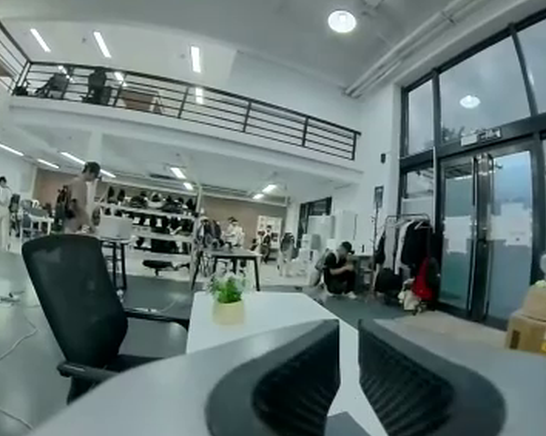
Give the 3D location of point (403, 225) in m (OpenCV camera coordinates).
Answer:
(2.021, 0.145, 3.241)

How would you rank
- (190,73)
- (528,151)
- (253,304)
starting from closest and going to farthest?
(253,304), (528,151), (190,73)

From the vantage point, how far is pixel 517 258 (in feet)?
5.796

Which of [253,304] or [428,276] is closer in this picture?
[253,304]

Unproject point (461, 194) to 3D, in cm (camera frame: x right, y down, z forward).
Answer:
(273.6, -32.1, 264.0)

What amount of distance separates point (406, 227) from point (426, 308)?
1372mm

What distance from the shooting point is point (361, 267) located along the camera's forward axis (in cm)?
413.4

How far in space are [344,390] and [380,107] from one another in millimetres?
5328

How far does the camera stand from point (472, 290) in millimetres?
2340

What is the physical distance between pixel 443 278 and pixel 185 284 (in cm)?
431.7

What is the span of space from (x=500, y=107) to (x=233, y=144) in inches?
181.19

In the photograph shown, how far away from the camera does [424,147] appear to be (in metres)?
3.469

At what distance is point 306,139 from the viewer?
4931mm

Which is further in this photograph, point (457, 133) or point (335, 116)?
point (335, 116)

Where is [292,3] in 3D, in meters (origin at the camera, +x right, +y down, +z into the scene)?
(0.093, -4.572, 3.904)

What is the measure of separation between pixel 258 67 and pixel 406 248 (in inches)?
194.98

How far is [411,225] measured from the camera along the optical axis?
303.2cm

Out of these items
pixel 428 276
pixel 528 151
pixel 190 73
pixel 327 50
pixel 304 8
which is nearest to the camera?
pixel 528 151

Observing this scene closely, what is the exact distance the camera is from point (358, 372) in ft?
1.794

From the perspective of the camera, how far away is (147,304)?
9.577 feet

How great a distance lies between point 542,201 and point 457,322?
1952mm

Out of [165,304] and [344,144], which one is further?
[344,144]

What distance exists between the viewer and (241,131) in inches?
176.93
